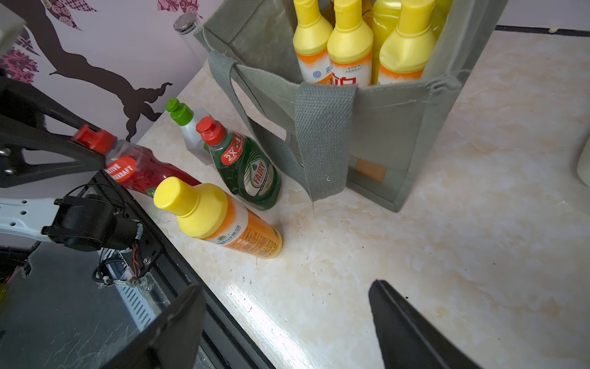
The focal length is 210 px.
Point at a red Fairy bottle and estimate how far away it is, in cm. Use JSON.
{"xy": [137, 169], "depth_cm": 23.5}
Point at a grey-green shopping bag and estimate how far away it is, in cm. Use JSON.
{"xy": [392, 128], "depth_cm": 17.0}
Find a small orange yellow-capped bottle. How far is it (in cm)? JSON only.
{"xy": [223, 220], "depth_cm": 21.1}
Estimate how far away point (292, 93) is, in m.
0.158
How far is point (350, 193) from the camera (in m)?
0.373
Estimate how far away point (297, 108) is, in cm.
14.5
